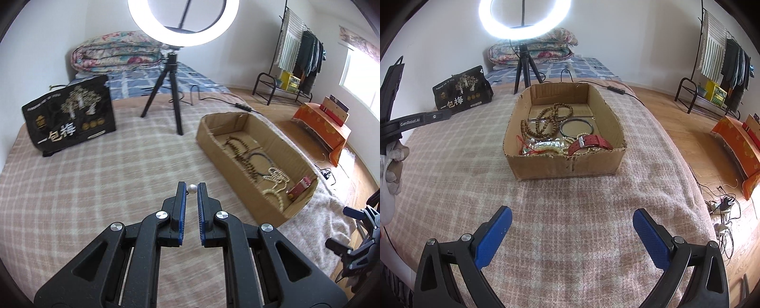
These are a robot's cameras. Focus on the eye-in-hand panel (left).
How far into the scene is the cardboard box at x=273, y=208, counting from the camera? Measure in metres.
About 0.166m.
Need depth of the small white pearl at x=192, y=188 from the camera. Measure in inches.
About 5.4in.
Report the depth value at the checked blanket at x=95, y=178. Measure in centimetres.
About 22.5cm.
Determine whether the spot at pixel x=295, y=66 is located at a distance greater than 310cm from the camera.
No.
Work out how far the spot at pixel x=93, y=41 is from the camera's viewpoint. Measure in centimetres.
About 60.3cm.
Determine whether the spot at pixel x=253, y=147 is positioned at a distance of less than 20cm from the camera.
No.
